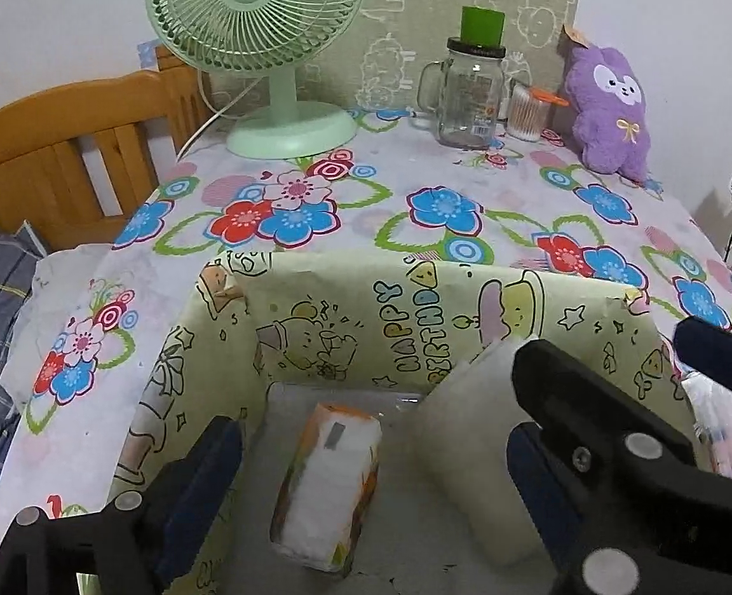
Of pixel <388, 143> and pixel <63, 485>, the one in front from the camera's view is pixel <63, 485>.
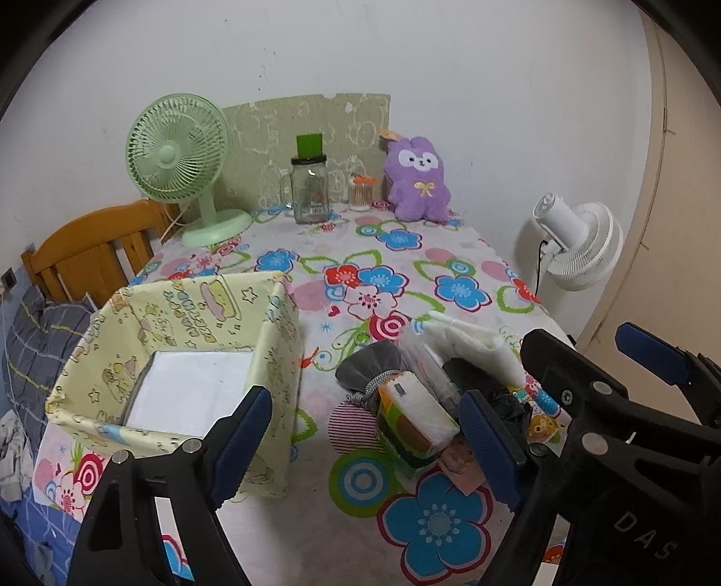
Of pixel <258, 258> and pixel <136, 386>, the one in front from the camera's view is pixel <136, 386>.
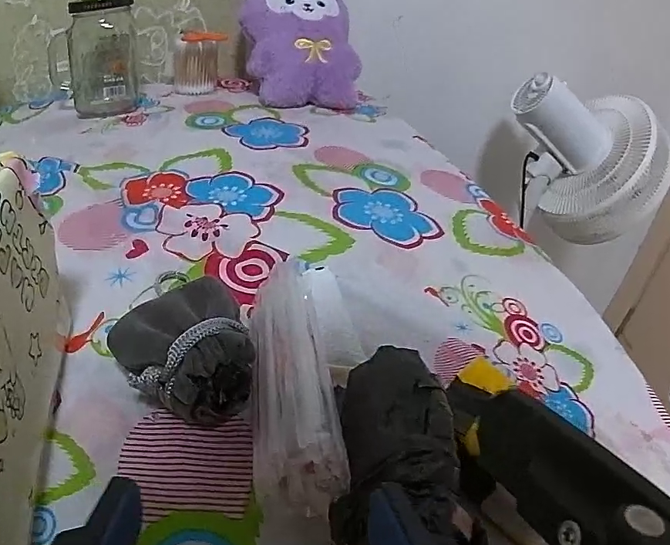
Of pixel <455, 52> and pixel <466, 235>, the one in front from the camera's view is pixel <466, 235>.
